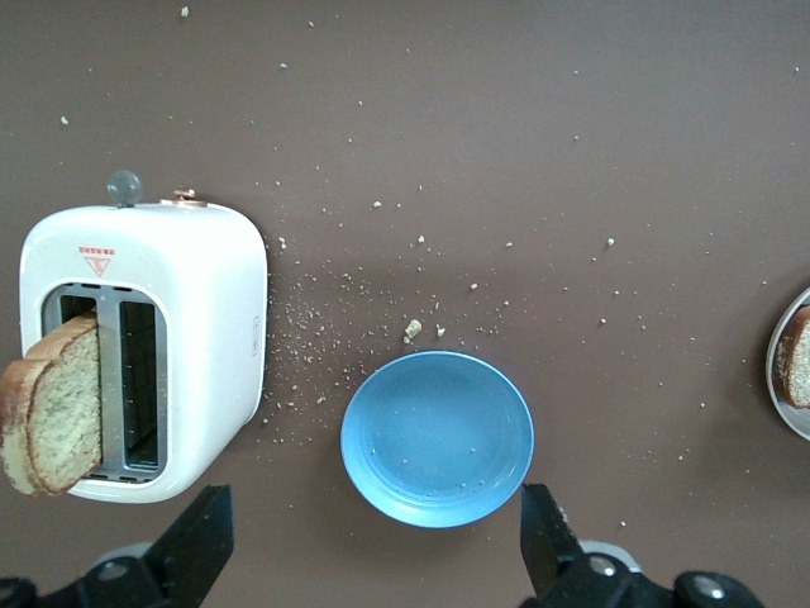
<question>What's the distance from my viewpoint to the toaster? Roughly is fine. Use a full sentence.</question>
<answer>The toaster has a depth from the camera of 330 mm.</answer>
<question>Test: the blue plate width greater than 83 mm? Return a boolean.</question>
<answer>true</answer>
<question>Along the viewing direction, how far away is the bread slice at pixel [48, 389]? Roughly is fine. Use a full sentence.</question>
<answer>The camera is separated from the bread slice at pixel [48, 389] by 303 mm.</answer>
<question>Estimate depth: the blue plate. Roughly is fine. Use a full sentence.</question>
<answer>The distance from the camera to the blue plate is 522 mm.</answer>
